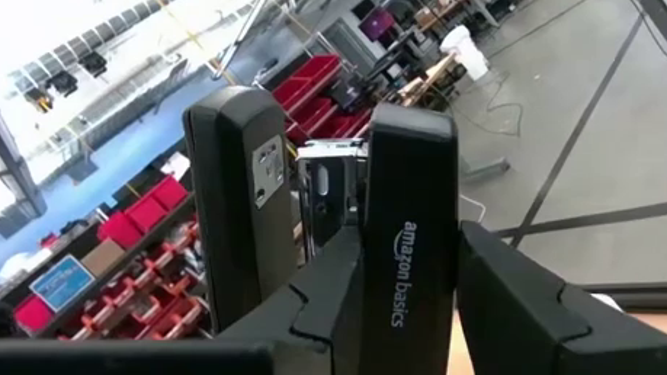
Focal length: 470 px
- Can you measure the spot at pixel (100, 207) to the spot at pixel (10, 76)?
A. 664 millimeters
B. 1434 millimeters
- B
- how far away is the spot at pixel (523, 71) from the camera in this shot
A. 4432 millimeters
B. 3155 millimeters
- A
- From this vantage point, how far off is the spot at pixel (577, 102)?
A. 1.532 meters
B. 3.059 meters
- B
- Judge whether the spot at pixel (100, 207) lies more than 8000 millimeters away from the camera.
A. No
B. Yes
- A
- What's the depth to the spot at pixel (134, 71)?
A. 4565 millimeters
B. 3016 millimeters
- A
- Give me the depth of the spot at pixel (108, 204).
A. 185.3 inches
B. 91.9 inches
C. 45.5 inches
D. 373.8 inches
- A
